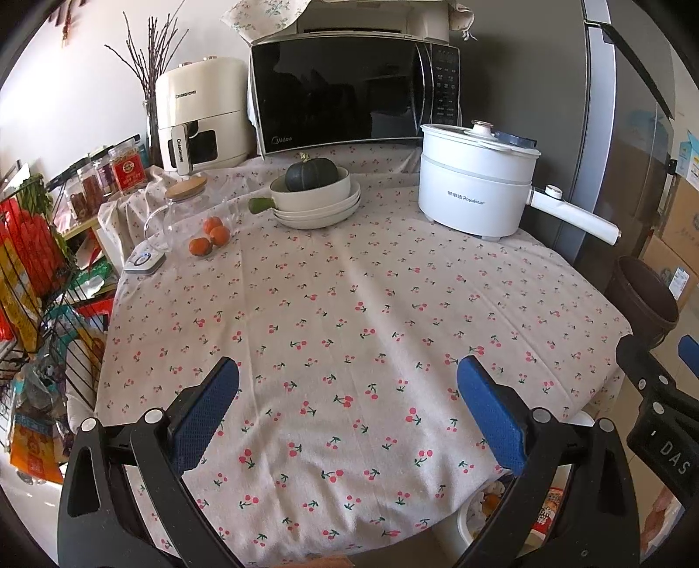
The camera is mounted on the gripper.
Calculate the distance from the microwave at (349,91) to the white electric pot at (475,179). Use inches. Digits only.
12.4
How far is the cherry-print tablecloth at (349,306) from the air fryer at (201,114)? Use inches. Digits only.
21.3
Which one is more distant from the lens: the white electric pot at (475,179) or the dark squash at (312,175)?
dark squash
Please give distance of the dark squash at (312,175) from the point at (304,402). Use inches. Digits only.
14.8
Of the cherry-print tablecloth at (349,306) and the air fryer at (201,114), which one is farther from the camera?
air fryer
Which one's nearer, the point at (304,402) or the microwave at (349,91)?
point at (304,402)
